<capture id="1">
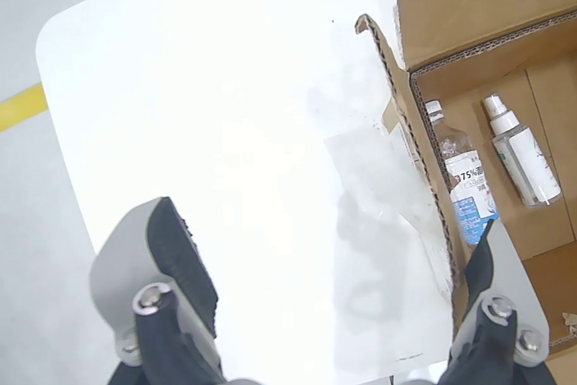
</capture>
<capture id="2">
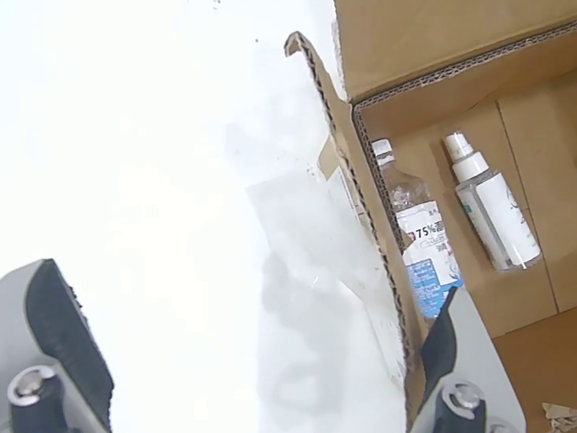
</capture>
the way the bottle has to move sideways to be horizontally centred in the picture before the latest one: left.
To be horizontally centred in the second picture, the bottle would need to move left.
